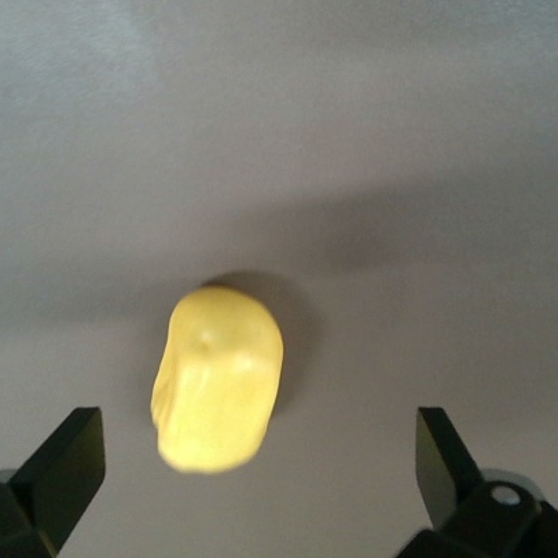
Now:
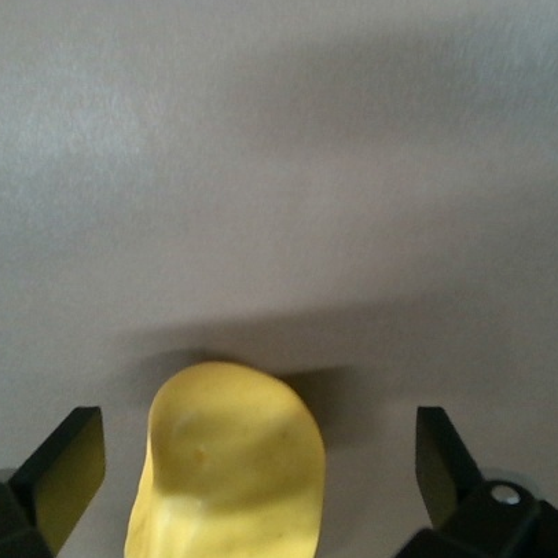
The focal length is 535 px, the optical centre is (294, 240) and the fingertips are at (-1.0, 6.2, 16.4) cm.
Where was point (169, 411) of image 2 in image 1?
[182, 335]
